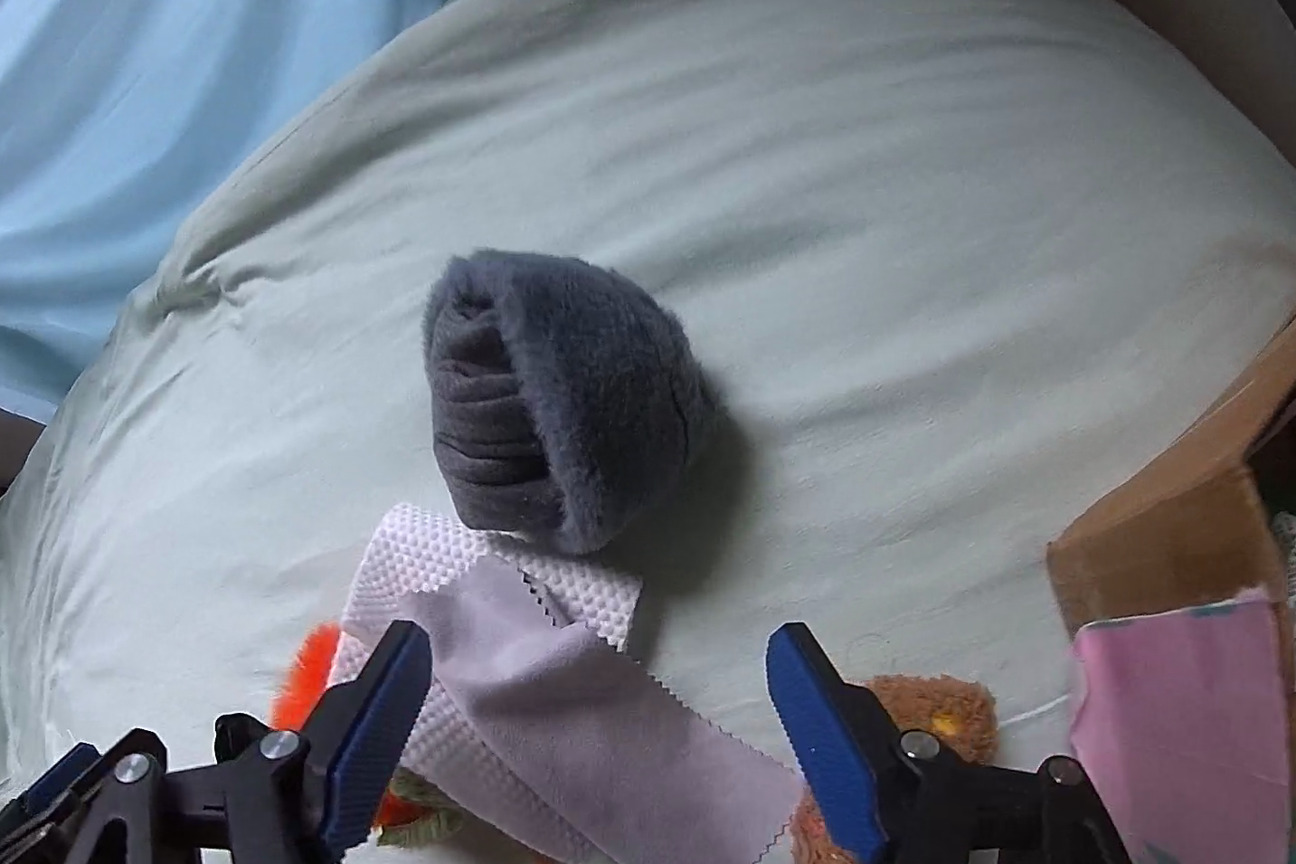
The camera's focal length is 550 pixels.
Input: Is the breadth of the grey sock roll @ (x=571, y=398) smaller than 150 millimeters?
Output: yes
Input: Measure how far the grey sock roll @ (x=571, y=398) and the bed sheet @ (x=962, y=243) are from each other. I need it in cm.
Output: Somewhere around 16.8 centimeters.
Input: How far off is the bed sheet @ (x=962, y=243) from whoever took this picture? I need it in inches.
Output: Maybe 6.5 inches.
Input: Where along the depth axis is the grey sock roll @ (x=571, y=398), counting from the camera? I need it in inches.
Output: I'd say 5.7 inches.
